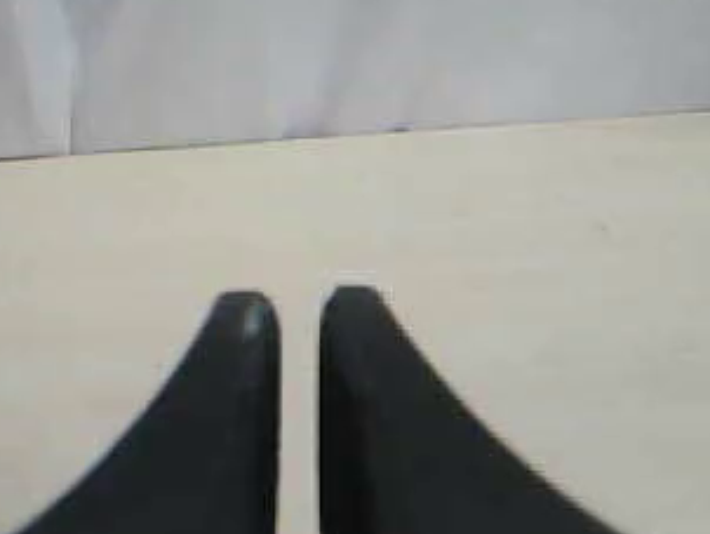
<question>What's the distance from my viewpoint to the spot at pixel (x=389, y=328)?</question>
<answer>Around 10.9 centimeters.</answer>
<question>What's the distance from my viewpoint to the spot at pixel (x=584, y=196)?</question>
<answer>Around 63.7 centimeters.</answer>
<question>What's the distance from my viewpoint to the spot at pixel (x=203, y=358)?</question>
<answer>Around 10.0 centimeters.</answer>
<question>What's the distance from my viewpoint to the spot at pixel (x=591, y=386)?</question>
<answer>Around 50.0 centimeters.</answer>
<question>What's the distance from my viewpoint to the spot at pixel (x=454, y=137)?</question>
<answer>Around 70.0 centimeters.</answer>
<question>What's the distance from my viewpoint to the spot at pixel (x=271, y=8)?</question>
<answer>Around 65.1 centimeters.</answer>
